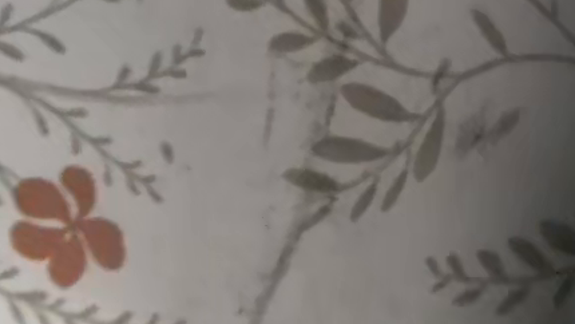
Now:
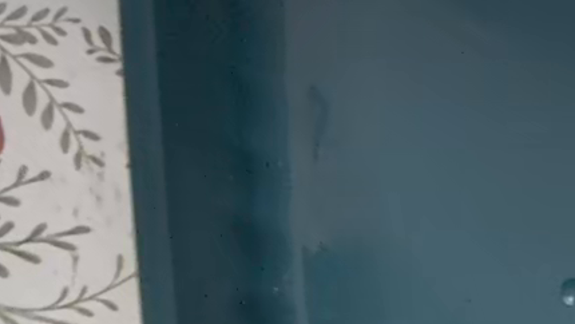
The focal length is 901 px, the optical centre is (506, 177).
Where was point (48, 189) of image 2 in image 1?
out of view
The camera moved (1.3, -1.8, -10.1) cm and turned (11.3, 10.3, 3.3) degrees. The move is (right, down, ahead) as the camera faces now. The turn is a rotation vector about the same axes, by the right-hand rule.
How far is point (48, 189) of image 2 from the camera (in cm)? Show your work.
Same point in image 1: out of view, so can't triangulate
Estimated depth ≈ 20.2 cm
